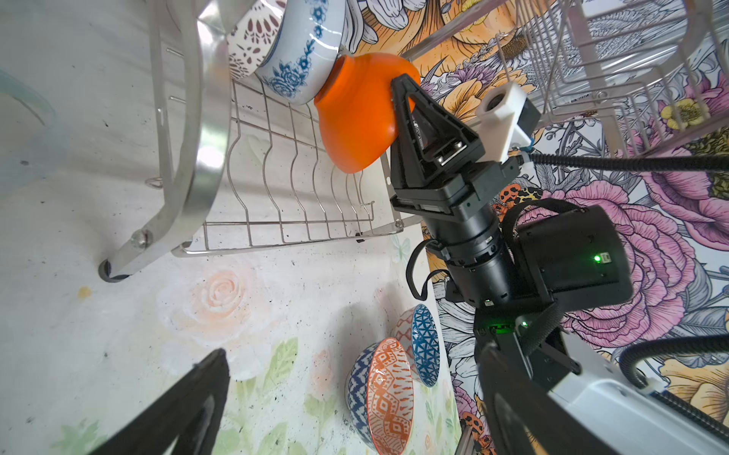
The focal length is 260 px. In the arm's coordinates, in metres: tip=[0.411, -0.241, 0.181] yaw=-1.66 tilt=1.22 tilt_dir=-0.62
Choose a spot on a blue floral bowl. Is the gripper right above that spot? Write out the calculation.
Blue floral bowl: at (294, 71)
Spot straight below the gripper: (159, 366)
Error right in the image ≈ -0.007 m (measured parallel to the ground, though from here the point appears right of the landing spot)
Error up in the image ≈ 0.197 m
Image right, in the arm's axes = (cos(yaw), sin(yaw)) = (cos(-1.66), sin(-1.66)) = (-0.089, -0.996)
Image up, in the arm's axes = (-sin(yaw), cos(yaw)) = (0.996, -0.089)
Move = error right * image right + error up * image up = -0.007 * (-0.089, -0.996) + 0.197 * (0.996, -0.089) = (0.197, -0.011) m
Target = tip + move = (0.411, -0.241) + (0.197, -0.011) = (0.608, -0.252) m
Length of the move = sqrt(0.197^2 + (-0.011)^2) = 0.197 m
Lined up (within 0.02 m)? 0.197 >= 0.02, so no
